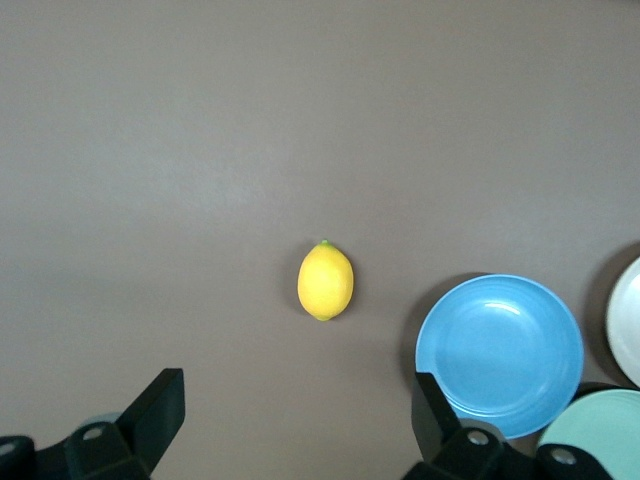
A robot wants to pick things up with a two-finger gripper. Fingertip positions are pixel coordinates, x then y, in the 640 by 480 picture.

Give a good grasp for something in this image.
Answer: [[290, 277], [361, 285]]

